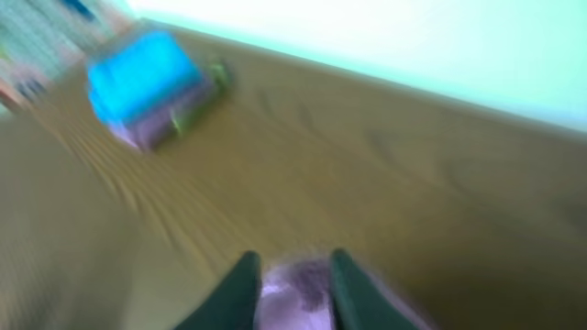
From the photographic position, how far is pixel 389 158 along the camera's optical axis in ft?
1.133

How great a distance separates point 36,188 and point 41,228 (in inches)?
3.50

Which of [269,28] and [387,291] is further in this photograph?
[269,28]

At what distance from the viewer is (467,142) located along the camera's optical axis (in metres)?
0.334

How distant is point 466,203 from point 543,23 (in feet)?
0.619

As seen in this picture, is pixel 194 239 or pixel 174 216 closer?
pixel 194 239

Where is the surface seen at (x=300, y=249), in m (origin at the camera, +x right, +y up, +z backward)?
(0.010, -0.089, -0.307)

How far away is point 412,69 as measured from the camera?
0.412 meters

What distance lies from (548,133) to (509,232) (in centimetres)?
13.1

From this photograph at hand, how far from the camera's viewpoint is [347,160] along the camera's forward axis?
35.6cm

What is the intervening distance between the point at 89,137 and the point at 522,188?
2.006 ft

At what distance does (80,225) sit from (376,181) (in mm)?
386

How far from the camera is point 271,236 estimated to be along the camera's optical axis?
0.322 metres

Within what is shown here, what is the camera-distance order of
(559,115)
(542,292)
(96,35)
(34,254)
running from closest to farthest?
(542,292) < (559,115) < (34,254) < (96,35)

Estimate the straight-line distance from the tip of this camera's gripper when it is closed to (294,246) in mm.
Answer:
222

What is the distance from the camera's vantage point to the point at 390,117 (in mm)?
379

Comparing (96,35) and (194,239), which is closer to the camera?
(194,239)

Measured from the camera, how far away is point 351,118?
39.2 centimetres

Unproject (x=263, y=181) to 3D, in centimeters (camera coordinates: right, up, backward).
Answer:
(-3.3, -2.1, -36.7)

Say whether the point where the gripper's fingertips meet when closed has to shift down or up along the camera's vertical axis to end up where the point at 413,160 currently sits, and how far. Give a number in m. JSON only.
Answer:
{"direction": "up", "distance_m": 0.038}

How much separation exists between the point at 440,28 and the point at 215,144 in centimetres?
32.3

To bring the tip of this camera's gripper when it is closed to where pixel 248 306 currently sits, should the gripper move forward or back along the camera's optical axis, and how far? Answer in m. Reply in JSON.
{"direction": "back", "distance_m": 0.023}

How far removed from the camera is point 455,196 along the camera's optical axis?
30.1 cm

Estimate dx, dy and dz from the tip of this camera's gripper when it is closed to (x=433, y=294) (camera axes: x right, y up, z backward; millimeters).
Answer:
(124, -79, -162)

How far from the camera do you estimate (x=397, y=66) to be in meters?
0.425

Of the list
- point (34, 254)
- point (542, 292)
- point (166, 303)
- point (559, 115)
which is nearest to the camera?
point (542, 292)

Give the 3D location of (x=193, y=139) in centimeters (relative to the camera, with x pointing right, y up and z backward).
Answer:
(-14.4, 3.5, -43.9)
